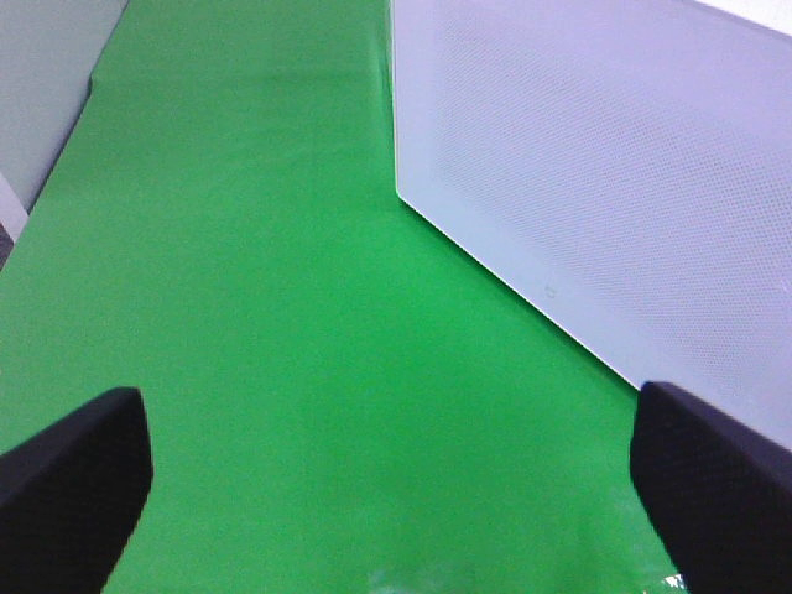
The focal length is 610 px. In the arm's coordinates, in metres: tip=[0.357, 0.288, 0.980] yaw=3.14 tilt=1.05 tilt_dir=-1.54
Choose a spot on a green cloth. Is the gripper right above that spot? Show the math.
Green cloth: pixel (375, 423)
Where the gripper would land: below the image
Offset right in the image ~ -0.022 m
Offset up in the image ~ 0.128 m
Image right, in the arm's axes = (cos(yaw), sin(yaw)) = (cos(3.14), sin(3.14)) = (-1.000, 0.002)
Image up, in the arm's axes = (-sin(yaw), cos(yaw)) = (-0.002, -1.000)
Move = offset right * image right + offset up * image up = -0.022 * (-1.000, 0.002) + 0.128 * (-0.002, -1.000) = (0.022, -0.128) m
Target = tip + move = (0.357, 0.288) + (0.022, -0.128) = (0.379, 0.160) m
Distance to move = sqrt(0.022**2 + (-0.128)**2) = 0.130 m
Lined up (within 0.02 m)? 0.130 >= 0.02, so no
